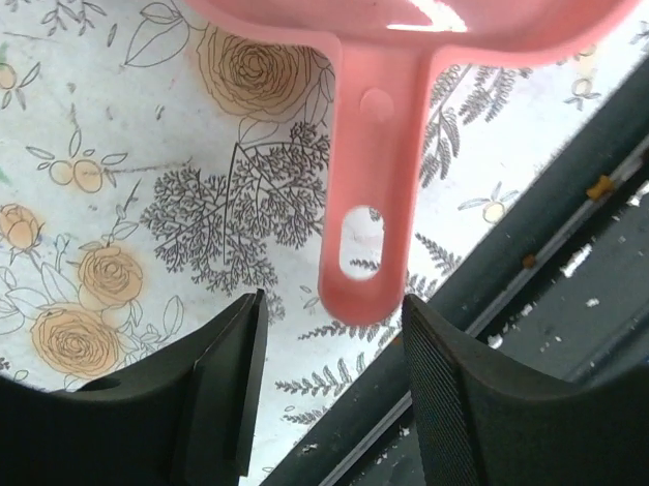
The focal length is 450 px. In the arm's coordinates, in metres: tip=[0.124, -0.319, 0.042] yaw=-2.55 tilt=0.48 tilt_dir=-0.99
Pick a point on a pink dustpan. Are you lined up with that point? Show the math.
Pink dustpan: at (392, 35)
Spot straight below the gripper: (332, 298)
Error right in the picture ≈ 0.019 m
Error up in the picture ≈ 0.081 m
Picture right, in the arm's axes = (cos(yaw), sin(yaw)) = (cos(-2.55), sin(-2.55)) = (-0.830, -0.558)
Picture up, in the arm's axes = (-sin(yaw), cos(yaw)) = (0.558, -0.830)
Move = error right * picture right + error up * picture up = 0.019 * (-0.830, -0.558) + 0.081 * (0.558, -0.830) = (0.029, -0.078) m
Goal = tip + move = (0.124, -0.319) + (0.029, -0.078) = (0.153, -0.397) m
Length of the move = sqrt(0.029^2 + (-0.078)^2) = 0.083 m
Lined up (within 0.02 m)? 0.083 >= 0.02, so no
